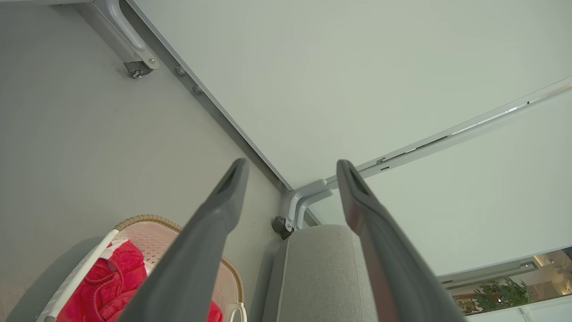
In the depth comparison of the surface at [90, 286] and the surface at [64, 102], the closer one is the surface at [90, 286].
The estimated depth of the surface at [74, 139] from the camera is forty-five centimetres.
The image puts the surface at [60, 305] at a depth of twenty-three centimetres.
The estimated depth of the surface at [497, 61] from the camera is sixty-two centimetres.
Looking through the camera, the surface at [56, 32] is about forty-nine centimetres away.
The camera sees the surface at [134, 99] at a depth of sixty centimetres.
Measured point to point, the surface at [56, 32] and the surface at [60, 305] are sixty-two centimetres apart.
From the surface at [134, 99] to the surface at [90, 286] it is forty-seven centimetres.
